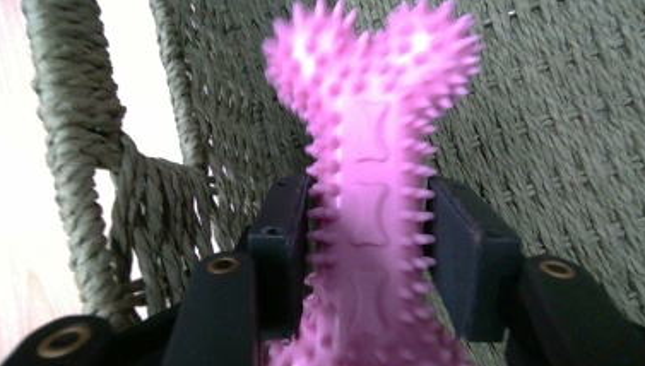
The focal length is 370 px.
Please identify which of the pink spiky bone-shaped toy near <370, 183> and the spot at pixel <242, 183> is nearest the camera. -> pink spiky bone-shaped toy near <370, 183>
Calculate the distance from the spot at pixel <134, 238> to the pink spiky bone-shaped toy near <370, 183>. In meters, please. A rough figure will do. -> 0.05
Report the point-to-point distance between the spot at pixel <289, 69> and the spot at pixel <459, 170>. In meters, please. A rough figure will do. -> 0.11
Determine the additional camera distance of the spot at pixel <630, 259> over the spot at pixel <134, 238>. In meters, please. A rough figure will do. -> 0.06
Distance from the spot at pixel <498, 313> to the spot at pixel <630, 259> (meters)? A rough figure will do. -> 0.12
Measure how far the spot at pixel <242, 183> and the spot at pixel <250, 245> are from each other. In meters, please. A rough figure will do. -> 0.07
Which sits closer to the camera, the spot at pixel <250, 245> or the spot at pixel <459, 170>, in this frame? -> spot at pixel <250, 245>
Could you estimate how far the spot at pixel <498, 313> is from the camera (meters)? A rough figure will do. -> 0.07
